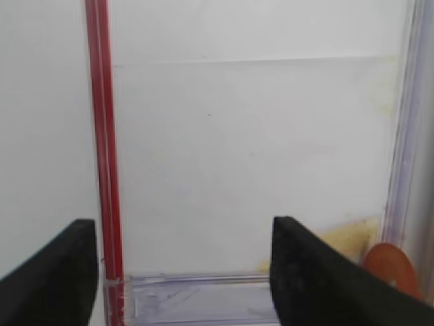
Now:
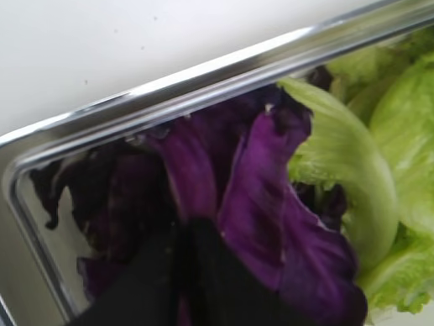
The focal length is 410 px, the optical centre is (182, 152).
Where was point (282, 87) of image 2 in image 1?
out of view
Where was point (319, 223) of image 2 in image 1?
out of view
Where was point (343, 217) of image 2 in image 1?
out of view
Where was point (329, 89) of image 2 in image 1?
out of view
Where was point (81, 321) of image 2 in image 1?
on the gripper
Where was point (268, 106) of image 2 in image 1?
out of view
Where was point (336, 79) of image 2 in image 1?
out of view
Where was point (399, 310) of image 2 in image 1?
out of view
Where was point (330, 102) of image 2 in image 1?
out of view
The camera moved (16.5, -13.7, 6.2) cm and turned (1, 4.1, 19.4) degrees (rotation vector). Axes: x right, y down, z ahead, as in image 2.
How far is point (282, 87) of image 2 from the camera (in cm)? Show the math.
Same point in image 1: out of view, so can't triangulate
Estimated depth ≈ 13.9 cm
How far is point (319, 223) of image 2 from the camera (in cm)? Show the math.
Same point in image 1: out of view, so can't triangulate
Estimated depth ≈ 14.6 cm
